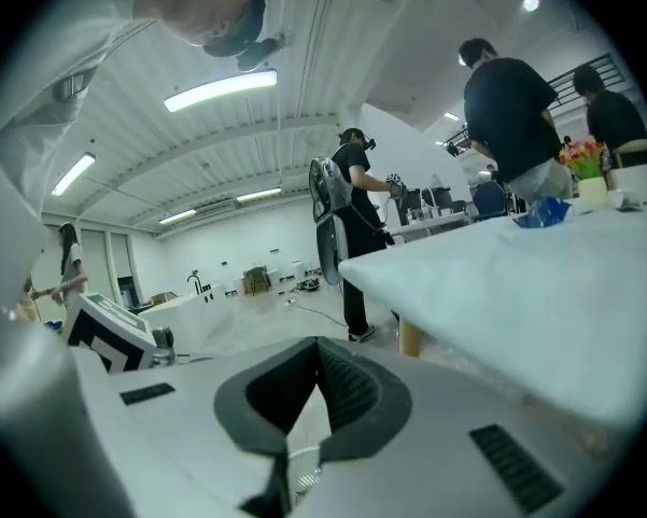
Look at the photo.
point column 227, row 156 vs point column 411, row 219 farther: point column 227, row 156
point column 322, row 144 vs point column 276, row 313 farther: point column 322, row 144
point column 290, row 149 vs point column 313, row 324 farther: point column 290, row 149
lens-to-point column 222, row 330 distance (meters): 1.90
